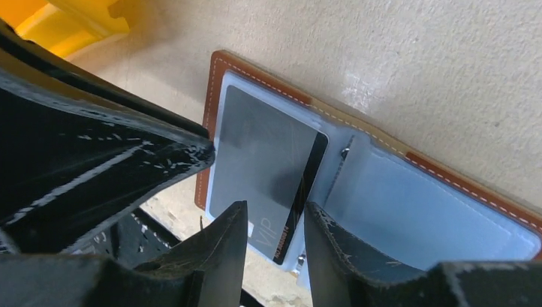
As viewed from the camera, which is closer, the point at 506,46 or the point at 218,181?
the point at 506,46

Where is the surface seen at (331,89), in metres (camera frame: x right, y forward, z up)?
(0.025, 0.132, 0.026)

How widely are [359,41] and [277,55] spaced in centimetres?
3.8

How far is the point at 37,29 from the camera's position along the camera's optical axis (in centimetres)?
17.0

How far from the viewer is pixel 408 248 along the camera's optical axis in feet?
0.418

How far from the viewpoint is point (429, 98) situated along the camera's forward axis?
111mm

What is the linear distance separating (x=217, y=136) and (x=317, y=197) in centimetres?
6.2

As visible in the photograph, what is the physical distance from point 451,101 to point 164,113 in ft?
0.361

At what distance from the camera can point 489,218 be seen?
10.4 centimetres

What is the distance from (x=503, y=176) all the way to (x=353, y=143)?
0.168ft

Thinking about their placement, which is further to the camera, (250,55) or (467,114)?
(250,55)

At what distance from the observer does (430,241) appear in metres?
0.120

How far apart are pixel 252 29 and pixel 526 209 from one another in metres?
0.124

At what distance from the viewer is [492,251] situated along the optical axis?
0.352ft

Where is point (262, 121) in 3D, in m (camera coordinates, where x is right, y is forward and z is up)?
(-0.004, 0.148, 0.014)

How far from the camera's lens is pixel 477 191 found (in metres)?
0.109

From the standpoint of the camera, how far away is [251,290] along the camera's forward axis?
0.223 meters

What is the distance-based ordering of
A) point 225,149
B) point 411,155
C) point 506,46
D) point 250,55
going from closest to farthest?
point 506,46
point 411,155
point 250,55
point 225,149

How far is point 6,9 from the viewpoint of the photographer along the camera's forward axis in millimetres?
208

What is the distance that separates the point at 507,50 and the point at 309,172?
0.268ft

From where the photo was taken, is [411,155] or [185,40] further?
[185,40]

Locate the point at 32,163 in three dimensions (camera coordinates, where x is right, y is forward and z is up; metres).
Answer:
(-0.077, 0.106, -0.003)

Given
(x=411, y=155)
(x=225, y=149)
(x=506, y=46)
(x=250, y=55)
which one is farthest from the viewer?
(x=225, y=149)
